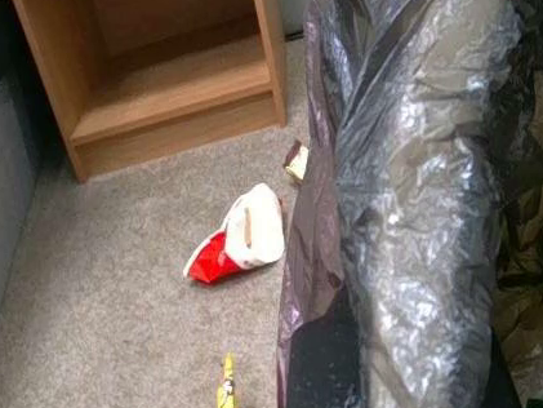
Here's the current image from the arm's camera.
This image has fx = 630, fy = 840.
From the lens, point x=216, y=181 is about 1.036 m away.
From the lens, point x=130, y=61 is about 1.281 m away.
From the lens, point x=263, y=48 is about 1.090 m away.
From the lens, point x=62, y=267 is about 0.975 m away.
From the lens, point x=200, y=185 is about 1.036 m away.
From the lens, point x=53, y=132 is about 1.260 m away.
